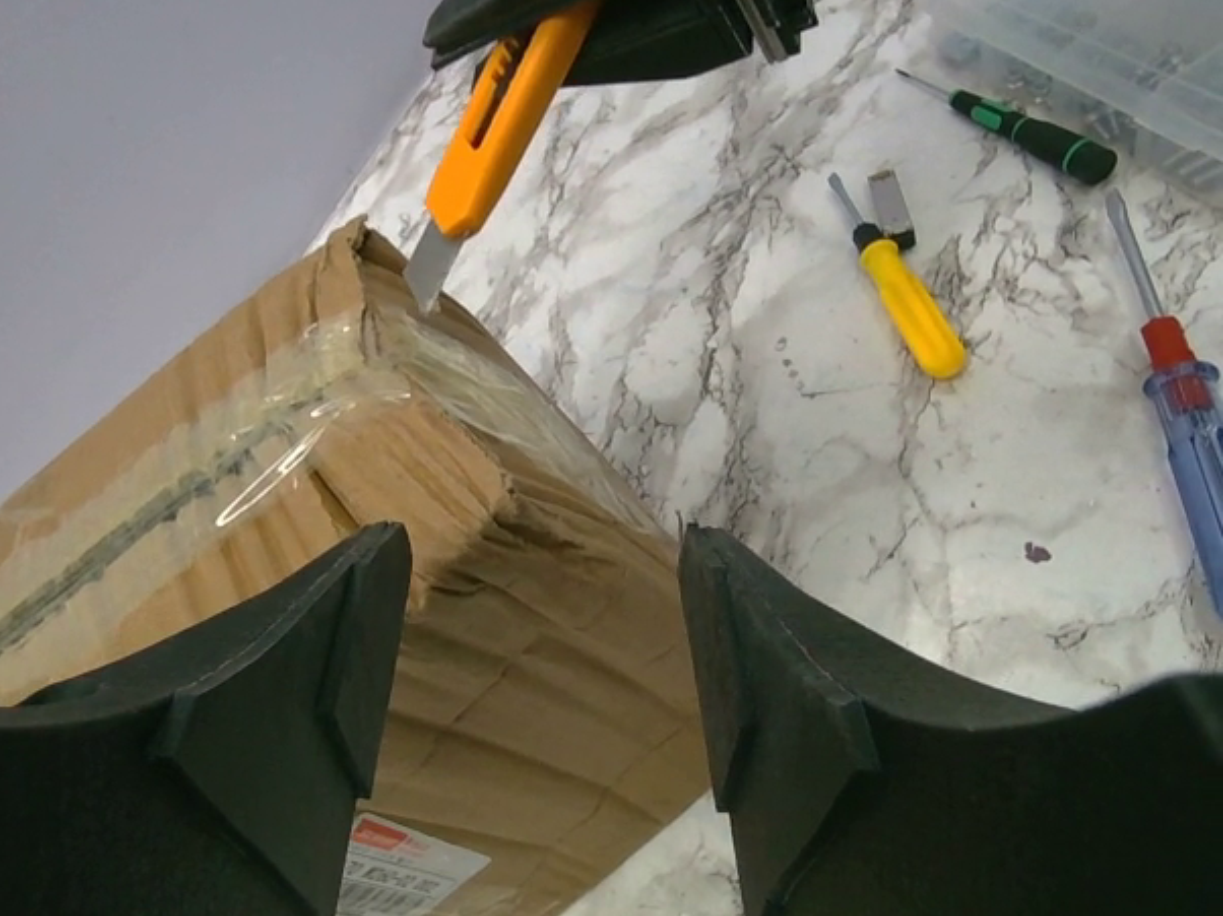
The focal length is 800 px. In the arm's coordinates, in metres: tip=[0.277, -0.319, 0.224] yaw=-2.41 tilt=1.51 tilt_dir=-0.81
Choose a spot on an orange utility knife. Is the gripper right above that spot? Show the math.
Orange utility knife: pixel (521, 80)
Going straight down, the gripper lands at: (800, 788)
Error right in the picture ≈ -0.005 m
Error up in the picture ≈ 0.144 m
Picture right, in the arm's axes = (cos(yaw), sin(yaw)) = (cos(-2.41), sin(-2.41)) = (-0.744, -0.668)
Picture up, in the arm's axes = (-sin(yaw), cos(yaw)) = (0.668, -0.744)
Move = error right · picture right + error up · picture up = -0.005 · (-0.744, -0.668) + 0.144 · (0.668, -0.744) = (0.100, -0.104) m
New position = tip + move = (0.277, -0.319) + (0.100, -0.104) = (0.377, -0.423) m
Distance to move = √(0.100² + (-0.104)²) = 0.144 m
Lined up (within 0.02 m)? 0.144 ≥ 0.02, so no
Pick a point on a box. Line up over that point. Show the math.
Box: pixel (332, 411)
Going straight down, the gripper lands at: (800, 788)
Error right in the picture ≈ -0.058 m
Error up in the picture ≈ 0.049 m
Picture right, in the arm's axes = (cos(yaw), sin(yaw)) = (cos(-2.41), sin(-2.41)) = (-0.744, -0.668)
Picture up, in the arm's axes = (-sin(yaw), cos(yaw)) = (0.668, -0.744)
Move = error right · picture right + error up · picture up = -0.058 · (-0.744, -0.668) + 0.049 · (0.668, -0.744) = (0.076, 0.002) m
New position = tip + move = (0.277, -0.319) + (0.076, 0.002) = (0.353, -0.317) m
Distance to move = √(0.076² + 0.002²) = 0.076 m
Lined up already (within 0.02 m)? 0.076 ≥ 0.02, so no
